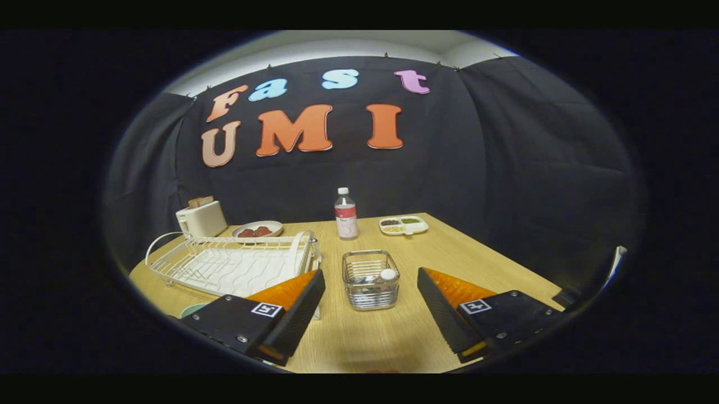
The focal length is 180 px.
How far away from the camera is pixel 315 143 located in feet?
2.254

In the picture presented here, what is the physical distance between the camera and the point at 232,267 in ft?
1.178

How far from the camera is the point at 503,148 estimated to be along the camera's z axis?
26.20 inches

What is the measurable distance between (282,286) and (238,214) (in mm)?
795

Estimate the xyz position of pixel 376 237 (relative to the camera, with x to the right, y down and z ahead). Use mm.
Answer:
(42, 102, 570)

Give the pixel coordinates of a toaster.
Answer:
(201, 218)

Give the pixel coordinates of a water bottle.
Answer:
(346,214)

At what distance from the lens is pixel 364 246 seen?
50.7 cm

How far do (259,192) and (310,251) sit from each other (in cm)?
49.0

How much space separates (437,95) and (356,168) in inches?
23.90

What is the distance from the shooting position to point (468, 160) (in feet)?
2.568

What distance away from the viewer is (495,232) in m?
0.789

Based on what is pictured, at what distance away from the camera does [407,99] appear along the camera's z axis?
2.243ft

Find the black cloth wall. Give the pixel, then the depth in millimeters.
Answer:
(505,157), 667 millimeters

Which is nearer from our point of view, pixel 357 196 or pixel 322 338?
pixel 322 338

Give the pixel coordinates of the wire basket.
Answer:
(371,279)

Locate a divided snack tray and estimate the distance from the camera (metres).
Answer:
(403, 225), 0.620 metres

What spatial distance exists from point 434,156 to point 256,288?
84.8 cm

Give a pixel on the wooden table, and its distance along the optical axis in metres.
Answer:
(449, 258), 0.403 metres

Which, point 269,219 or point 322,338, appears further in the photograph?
point 269,219

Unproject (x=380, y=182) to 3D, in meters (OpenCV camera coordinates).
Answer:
(0.070, -0.129, 0.764)

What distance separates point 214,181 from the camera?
65.3 cm
